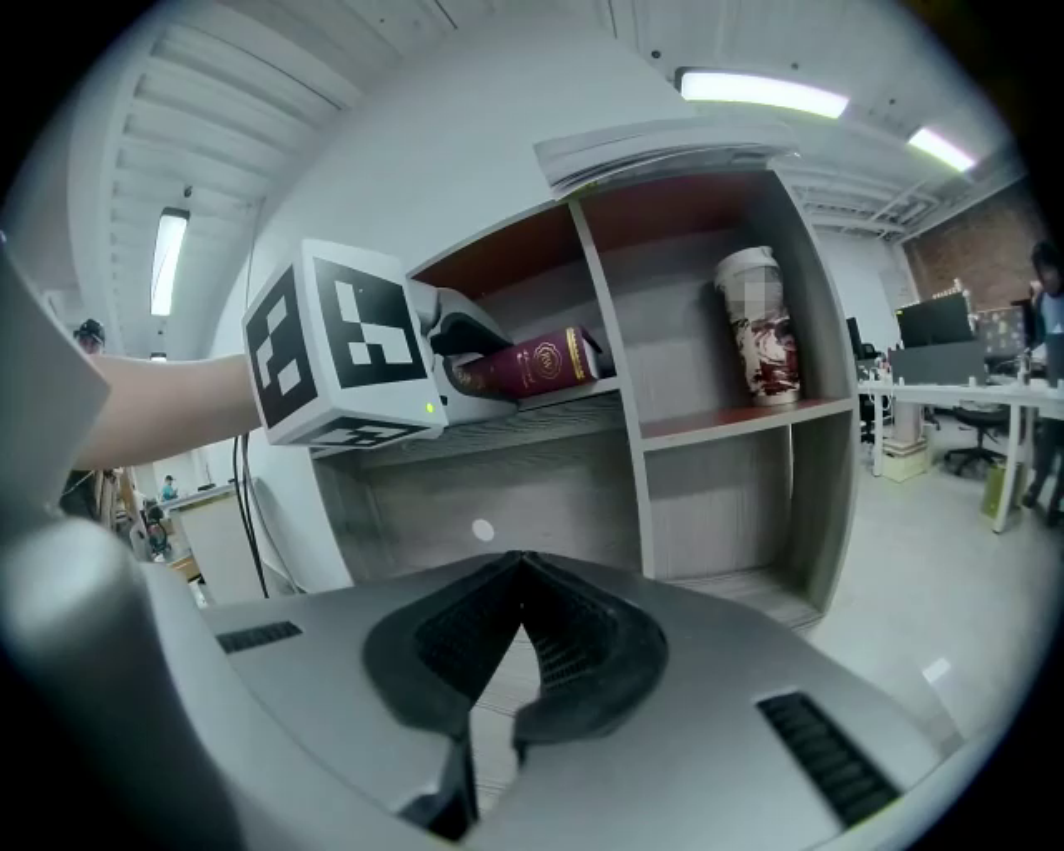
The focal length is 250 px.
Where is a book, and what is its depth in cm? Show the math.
Pixel: (559, 359)
Opposite edges: (522, 343), (535, 395)
Size in pixels = sqrt((535 - 522)**2 + (395 - 343)**2) = 54 px
Actual size ~ 4.6 cm
Distance = focal length * actual size / size in pixels = 250 * 4.6 / 54 = 21.3 cm
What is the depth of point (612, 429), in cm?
36.0
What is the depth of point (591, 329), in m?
0.35
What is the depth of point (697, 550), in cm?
33.3
